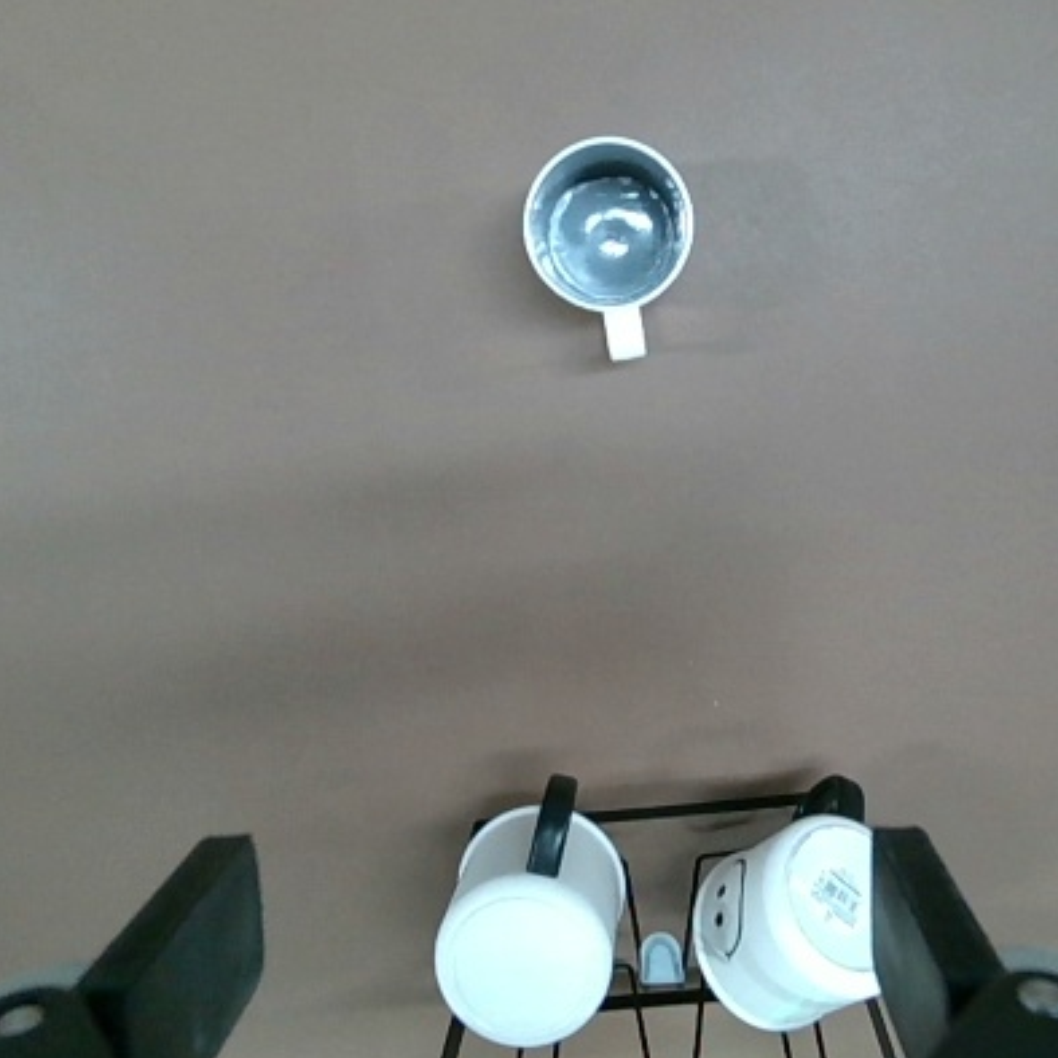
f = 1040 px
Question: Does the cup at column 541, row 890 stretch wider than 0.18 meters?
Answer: no

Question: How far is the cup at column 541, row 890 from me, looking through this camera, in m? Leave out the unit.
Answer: 0.503

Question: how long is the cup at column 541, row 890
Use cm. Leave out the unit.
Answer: 12.5

